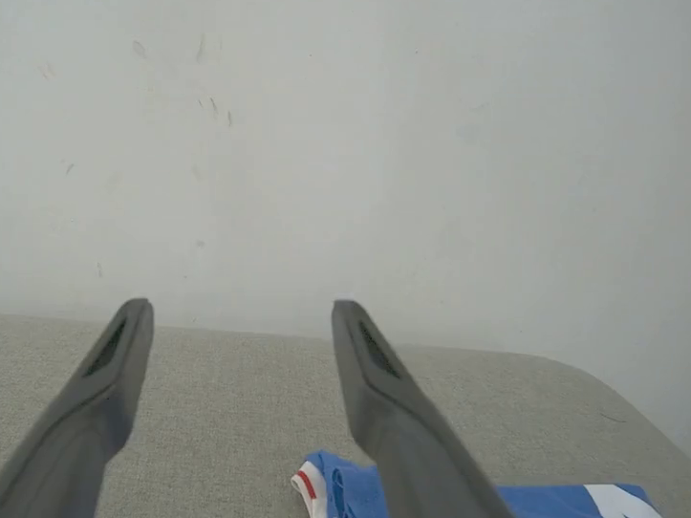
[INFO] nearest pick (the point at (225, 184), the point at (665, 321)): the point at (225, 184)
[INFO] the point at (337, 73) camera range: 0.510 m
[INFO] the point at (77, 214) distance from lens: 0.514 m
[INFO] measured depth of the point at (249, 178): 0.534 m
